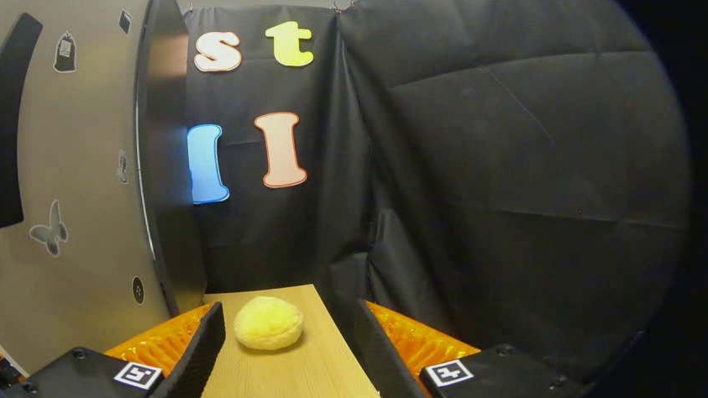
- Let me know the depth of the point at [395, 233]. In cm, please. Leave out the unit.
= 84.8
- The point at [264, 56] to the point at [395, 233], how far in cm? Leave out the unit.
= 85.1
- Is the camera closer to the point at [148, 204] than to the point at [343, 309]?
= Yes.
